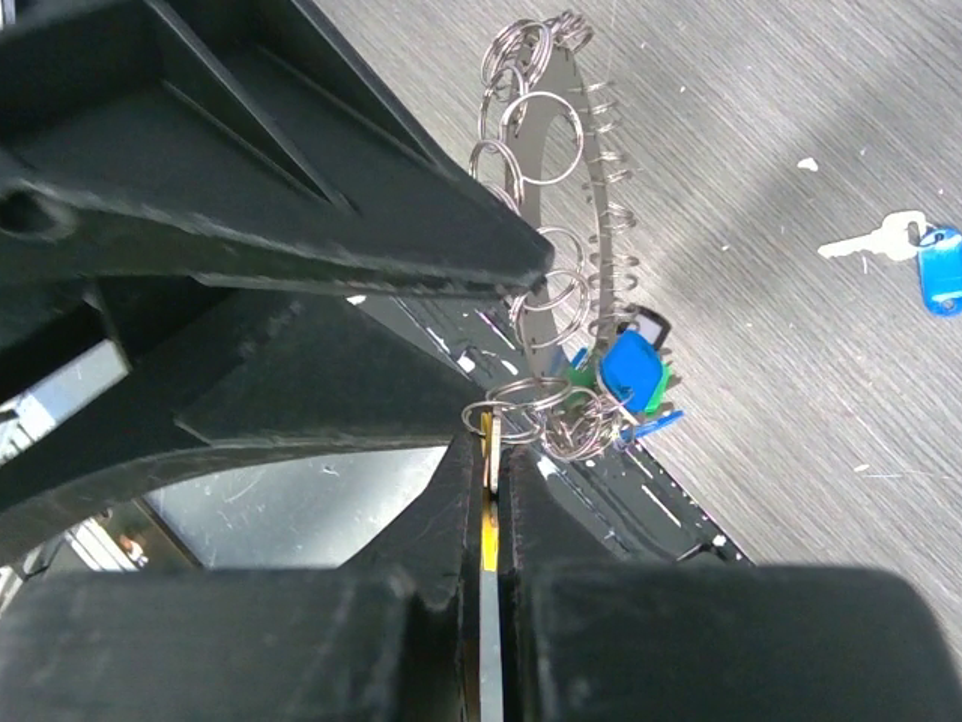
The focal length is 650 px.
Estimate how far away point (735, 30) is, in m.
0.357
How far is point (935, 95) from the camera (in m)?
0.332
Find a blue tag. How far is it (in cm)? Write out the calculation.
Pixel: (943, 244)
Edge pixels: (938, 227), (949, 315)
Apparent size = √((949 - 938)² + (315 - 227)²) = 89 px
Actual size ≈ 5.0 cm
Depth = focal length · actual size / apparent size = 650 · 5.0 / 89 = 36.5 cm
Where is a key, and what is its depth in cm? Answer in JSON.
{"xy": [889, 241], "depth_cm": 35.8}
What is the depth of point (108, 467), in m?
0.138
